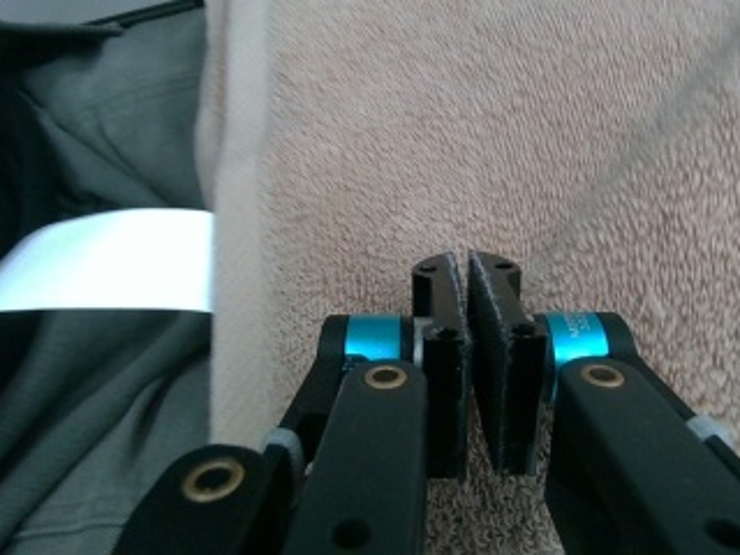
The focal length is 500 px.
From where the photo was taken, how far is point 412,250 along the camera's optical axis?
0.138 metres

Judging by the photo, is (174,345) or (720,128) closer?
(720,128)

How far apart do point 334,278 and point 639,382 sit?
0.278 ft

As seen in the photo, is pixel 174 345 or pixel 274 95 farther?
pixel 174 345

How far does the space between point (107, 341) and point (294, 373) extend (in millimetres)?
160

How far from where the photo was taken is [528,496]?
0.095 meters

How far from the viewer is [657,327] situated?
10.9 cm

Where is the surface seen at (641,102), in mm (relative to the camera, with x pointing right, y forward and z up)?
(81, 143, 52)

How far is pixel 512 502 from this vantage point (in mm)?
95

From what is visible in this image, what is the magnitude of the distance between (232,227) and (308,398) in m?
0.086

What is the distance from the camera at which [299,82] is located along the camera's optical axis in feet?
0.573

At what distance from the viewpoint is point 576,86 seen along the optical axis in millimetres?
155

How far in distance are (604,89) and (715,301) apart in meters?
0.078

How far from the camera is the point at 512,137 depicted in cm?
15.3

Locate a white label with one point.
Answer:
(93, 278)

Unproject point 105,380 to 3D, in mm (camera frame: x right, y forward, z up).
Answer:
(-120, 238, -47)

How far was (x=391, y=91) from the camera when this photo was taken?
168 mm

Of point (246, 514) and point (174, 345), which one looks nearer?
point (246, 514)
